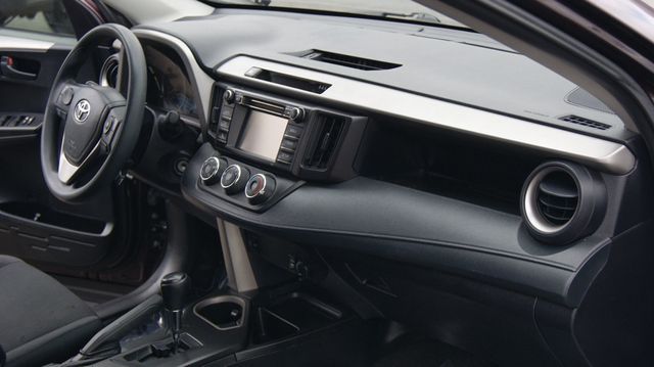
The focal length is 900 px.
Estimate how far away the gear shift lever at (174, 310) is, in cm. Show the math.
Edges: (181, 271), (172, 350)
Actual size ≈ 14.1 cm
Size in the image = √((181 - 172)² + (350 - 271)²) = 80 px
Distance from the camera = focal length · actual size / size in the image = 900 · 14.1 / 80 = 158.6 cm
